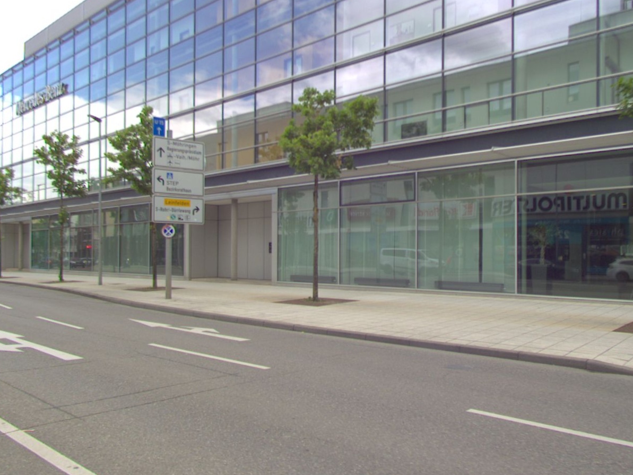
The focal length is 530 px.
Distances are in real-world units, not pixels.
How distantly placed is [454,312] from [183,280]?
1795 centimetres

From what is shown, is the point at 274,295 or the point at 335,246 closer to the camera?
the point at 274,295

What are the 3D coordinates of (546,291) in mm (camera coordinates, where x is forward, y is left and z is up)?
(15269, -6758, -1537)

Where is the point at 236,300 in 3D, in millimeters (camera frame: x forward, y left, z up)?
(18448, 2748, -2111)

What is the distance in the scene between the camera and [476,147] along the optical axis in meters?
16.9

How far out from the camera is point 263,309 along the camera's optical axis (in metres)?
15.2

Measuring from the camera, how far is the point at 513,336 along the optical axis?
965 cm

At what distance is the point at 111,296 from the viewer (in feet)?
68.8

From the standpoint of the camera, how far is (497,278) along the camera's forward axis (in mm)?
16722

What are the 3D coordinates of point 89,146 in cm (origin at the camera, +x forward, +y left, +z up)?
(3557, 1493, 585)

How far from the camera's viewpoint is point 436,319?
493 inches

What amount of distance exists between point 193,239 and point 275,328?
1734 cm

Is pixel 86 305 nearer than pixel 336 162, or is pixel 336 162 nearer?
pixel 336 162

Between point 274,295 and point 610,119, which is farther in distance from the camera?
point 274,295

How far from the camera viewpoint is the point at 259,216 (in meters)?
26.9

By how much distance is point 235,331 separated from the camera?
38.7 feet

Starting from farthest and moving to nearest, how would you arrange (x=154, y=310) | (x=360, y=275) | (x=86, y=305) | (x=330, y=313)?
1. (x=360, y=275)
2. (x=86, y=305)
3. (x=154, y=310)
4. (x=330, y=313)

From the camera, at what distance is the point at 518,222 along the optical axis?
52.2 ft

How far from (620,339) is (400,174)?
10.7m

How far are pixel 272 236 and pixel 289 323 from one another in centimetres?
1139

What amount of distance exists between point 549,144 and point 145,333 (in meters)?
10.9

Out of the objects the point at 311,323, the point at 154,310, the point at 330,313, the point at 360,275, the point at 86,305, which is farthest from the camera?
the point at 360,275

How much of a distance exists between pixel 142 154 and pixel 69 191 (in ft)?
30.7
